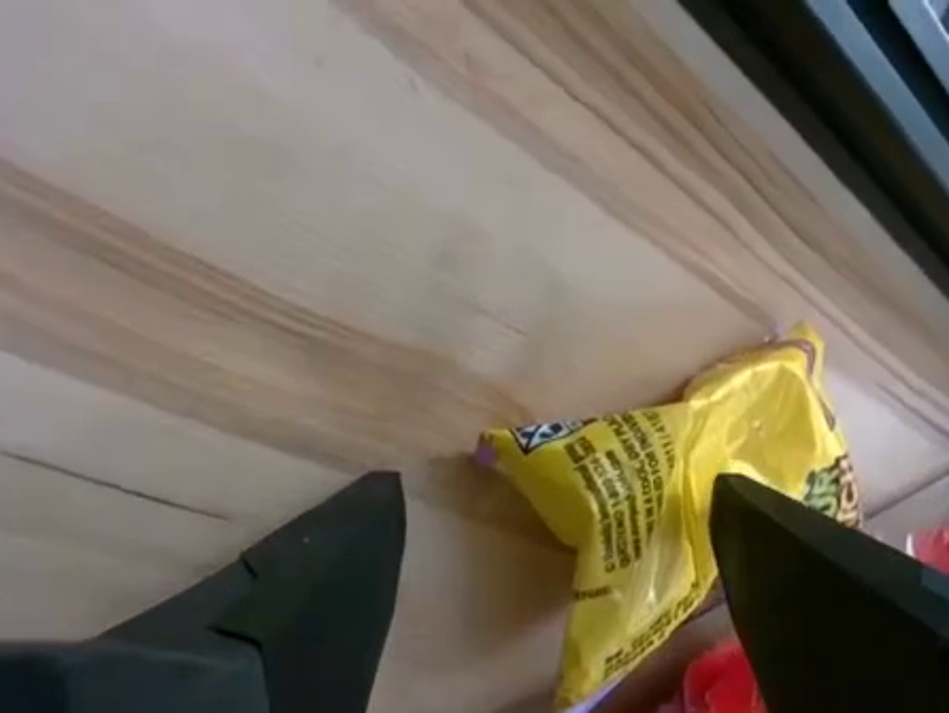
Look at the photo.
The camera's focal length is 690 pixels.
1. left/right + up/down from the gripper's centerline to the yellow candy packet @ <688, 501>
2.0 cm right, 0.0 cm up
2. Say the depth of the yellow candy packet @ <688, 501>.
About 11.1 cm
